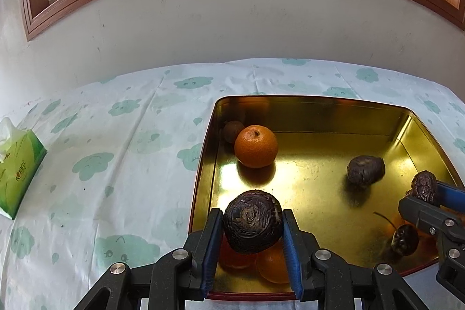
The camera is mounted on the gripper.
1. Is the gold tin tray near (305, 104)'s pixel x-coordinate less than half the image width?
no
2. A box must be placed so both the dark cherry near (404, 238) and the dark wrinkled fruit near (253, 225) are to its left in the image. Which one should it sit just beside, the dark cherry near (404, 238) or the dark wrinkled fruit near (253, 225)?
the dark cherry
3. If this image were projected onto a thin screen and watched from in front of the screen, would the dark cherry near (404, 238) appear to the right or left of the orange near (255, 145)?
right
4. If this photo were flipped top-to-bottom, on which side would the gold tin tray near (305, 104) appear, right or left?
right
